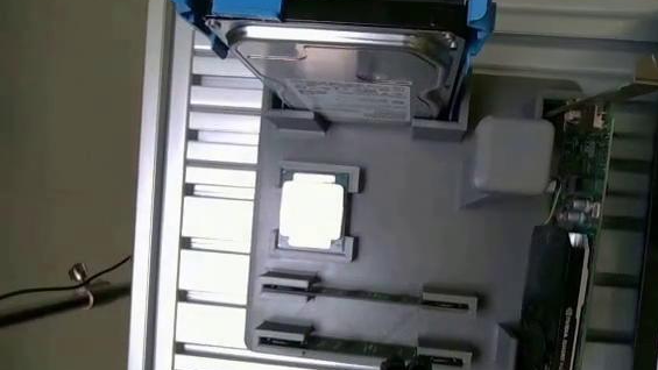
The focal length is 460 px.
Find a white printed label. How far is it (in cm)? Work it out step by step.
Position in the image: (334, 99)
Opposite edges: (300, 98), (410, 104)
Size in pixels = √((410 − 300)² + (104 − 98)²) = 110 px
Real size ≈ 6.2 cm
Depth = focal length × real size ÷ size in pixels = 460 × 6.2 ÷ 110 = 25.9 cm
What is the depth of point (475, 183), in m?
0.18
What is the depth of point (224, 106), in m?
0.33
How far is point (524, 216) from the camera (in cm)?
30.7
